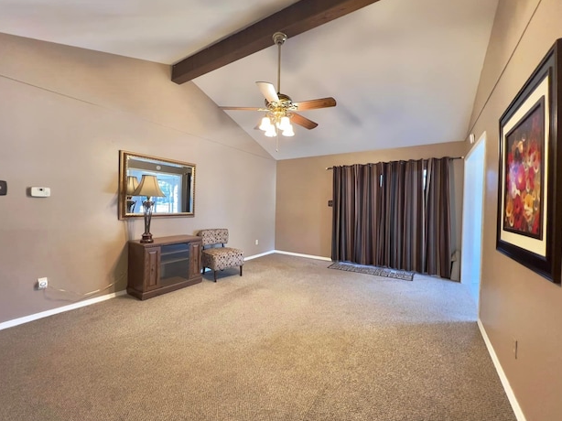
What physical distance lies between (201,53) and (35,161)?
2.26m

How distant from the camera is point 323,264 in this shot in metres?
5.35

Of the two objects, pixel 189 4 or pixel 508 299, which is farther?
pixel 189 4

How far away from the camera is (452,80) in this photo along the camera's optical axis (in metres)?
3.18

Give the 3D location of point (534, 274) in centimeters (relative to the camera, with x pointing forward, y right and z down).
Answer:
(142, 144, 36)

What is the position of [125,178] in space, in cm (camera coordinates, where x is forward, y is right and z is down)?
(334, -207, -42)

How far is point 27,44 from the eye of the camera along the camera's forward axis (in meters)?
2.48

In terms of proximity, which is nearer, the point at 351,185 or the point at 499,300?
the point at 499,300

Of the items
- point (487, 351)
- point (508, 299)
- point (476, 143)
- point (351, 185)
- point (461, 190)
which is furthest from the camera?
point (351, 185)

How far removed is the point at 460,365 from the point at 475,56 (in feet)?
10.4

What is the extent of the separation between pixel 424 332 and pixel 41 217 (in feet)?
13.7

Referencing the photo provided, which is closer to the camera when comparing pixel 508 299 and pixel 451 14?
pixel 508 299

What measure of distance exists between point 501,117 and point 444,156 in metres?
2.61

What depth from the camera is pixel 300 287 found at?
12.5 feet

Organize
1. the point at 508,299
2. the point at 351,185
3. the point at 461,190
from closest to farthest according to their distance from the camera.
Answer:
the point at 508,299, the point at 461,190, the point at 351,185

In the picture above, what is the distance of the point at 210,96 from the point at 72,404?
4.25 meters

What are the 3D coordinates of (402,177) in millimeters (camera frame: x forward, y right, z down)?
(4749, 2304, -635)

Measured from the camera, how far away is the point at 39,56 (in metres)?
2.57

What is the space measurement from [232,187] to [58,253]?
9.67ft

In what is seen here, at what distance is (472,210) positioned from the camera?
13.5ft

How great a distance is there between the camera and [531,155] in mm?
1430

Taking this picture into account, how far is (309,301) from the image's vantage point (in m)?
3.29

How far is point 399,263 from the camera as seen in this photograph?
188 inches
